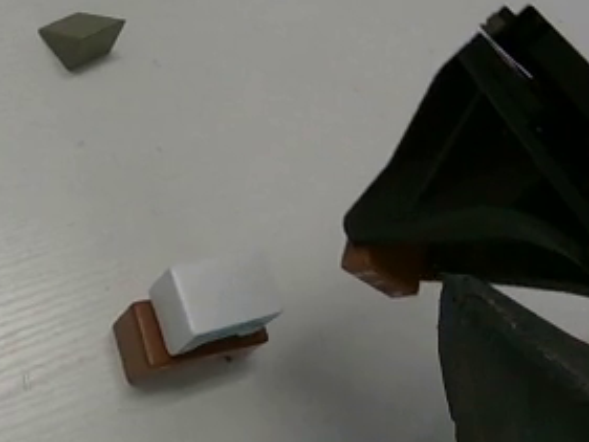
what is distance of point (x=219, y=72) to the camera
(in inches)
18 inches

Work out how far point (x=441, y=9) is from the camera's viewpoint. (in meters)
0.58 meters

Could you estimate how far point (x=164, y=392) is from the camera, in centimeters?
37 centimeters

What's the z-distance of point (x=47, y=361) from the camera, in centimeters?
35 centimeters

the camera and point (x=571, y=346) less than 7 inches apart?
Yes

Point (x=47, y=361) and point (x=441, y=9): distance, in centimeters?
37 centimeters

